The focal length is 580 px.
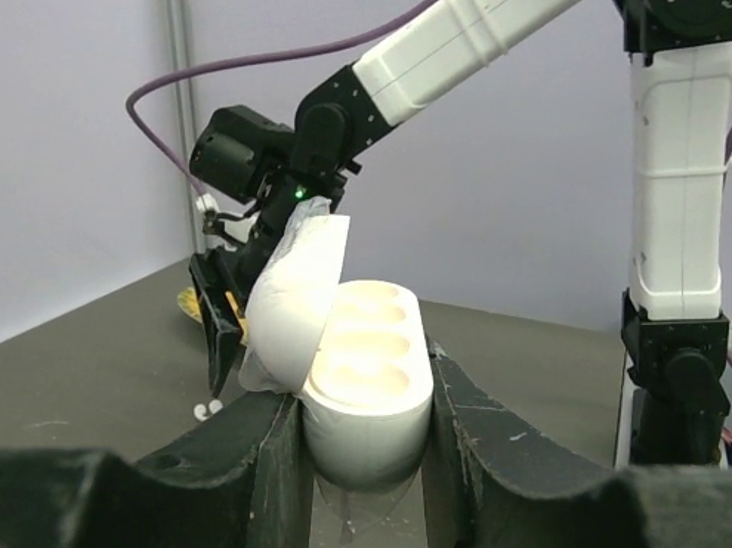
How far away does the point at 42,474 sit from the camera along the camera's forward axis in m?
0.033

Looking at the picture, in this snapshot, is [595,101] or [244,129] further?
[595,101]

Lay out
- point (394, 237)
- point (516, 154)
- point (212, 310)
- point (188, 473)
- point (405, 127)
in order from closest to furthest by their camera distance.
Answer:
point (188, 473)
point (212, 310)
point (516, 154)
point (405, 127)
point (394, 237)

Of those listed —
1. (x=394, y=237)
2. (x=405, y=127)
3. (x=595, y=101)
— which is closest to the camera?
(x=595, y=101)

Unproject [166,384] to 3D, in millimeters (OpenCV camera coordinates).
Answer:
(-216, 120, 622)

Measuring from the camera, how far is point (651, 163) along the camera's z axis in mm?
396

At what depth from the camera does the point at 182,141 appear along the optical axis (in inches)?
38.83

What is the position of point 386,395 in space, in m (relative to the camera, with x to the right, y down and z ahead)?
(0.004, 0.021, 0.099)

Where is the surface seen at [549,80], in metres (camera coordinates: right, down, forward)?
(0.231, -0.244, 0.728)

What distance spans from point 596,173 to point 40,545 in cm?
79.0

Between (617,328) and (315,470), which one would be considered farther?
(617,328)

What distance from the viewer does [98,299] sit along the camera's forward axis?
843mm

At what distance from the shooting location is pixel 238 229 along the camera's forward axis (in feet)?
1.799

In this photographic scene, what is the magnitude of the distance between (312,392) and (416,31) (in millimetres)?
345

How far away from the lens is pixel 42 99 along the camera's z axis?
752 millimetres

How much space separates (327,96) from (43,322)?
59.8 cm

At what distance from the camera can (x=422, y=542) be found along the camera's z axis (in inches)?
16.61

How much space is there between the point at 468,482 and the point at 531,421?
53.5 cm

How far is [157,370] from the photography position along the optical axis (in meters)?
0.652

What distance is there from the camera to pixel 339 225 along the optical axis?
0.445ft

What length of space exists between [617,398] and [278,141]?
42.9cm

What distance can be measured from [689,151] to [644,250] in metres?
0.076

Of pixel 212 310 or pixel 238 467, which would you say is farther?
pixel 212 310
